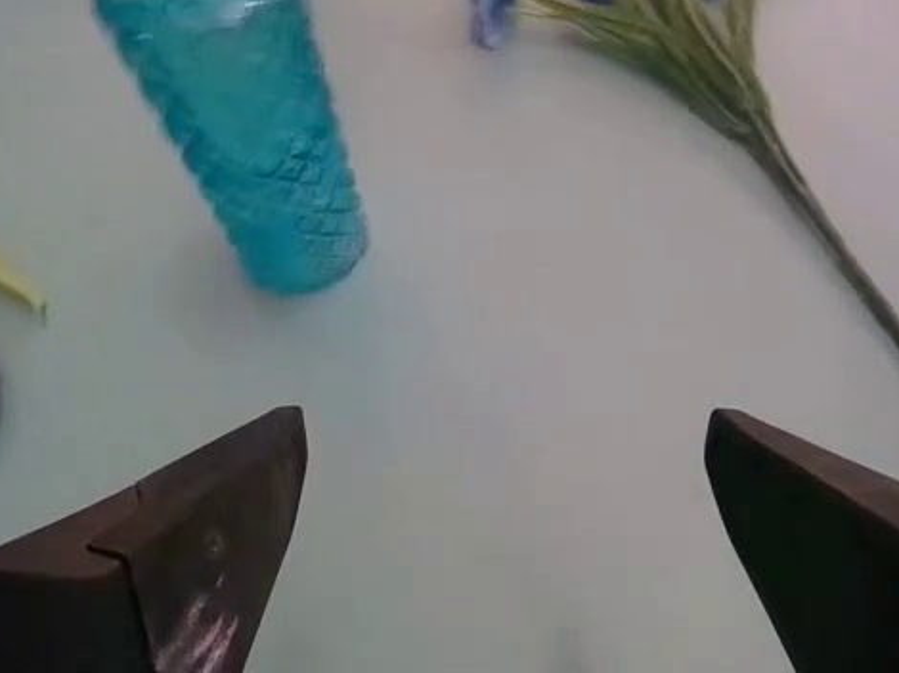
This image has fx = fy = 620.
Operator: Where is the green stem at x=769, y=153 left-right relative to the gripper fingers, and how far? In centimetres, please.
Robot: Right 12.7 centimetres
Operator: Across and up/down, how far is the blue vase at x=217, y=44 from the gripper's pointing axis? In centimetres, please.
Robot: Left 7.1 centimetres, up 6.9 centimetres
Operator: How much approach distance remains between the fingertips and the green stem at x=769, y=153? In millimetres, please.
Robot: 182 millimetres
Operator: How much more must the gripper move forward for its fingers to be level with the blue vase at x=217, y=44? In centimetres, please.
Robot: 7.8 centimetres
